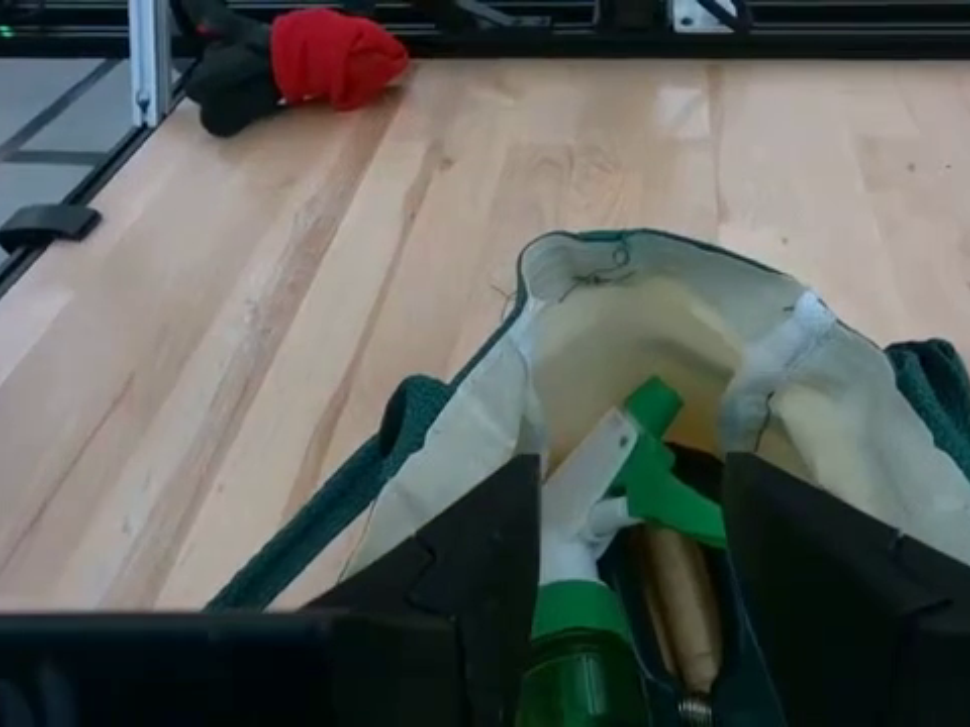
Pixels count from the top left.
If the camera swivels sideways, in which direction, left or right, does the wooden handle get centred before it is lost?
right
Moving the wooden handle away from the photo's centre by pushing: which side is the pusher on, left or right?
left
